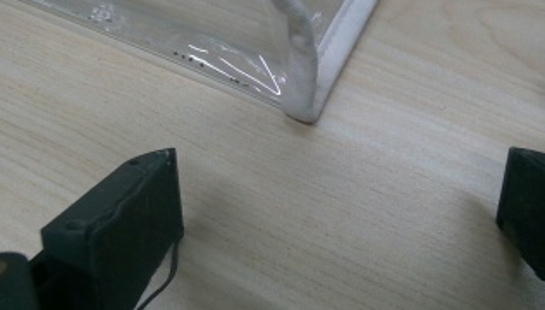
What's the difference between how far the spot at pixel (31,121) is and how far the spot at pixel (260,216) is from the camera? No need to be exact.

1 inch

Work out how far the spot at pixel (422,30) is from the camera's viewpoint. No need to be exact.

5 inches

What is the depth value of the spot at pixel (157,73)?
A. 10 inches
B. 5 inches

B. 5 inches

